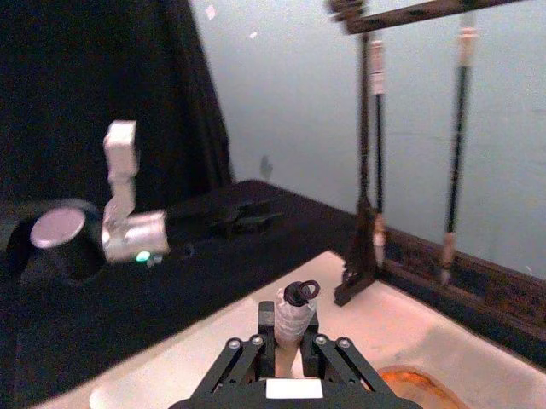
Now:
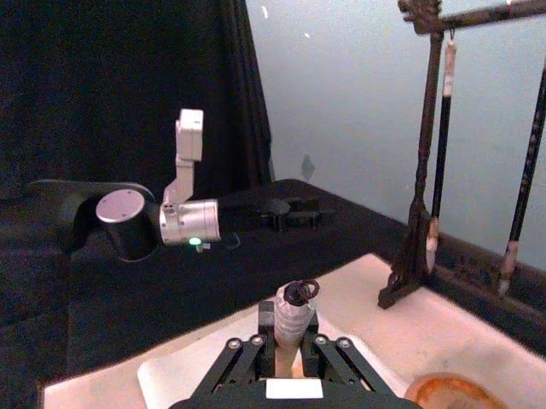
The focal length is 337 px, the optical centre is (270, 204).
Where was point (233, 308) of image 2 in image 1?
[189, 321]
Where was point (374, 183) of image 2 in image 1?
[330, 179]
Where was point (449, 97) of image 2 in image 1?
[380, 95]
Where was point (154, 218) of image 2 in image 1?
[97, 236]
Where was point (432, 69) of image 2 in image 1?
[364, 68]
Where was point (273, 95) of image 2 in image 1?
[226, 97]
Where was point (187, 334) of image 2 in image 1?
[143, 352]
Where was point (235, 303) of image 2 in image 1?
[191, 316]
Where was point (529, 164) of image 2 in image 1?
[456, 158]
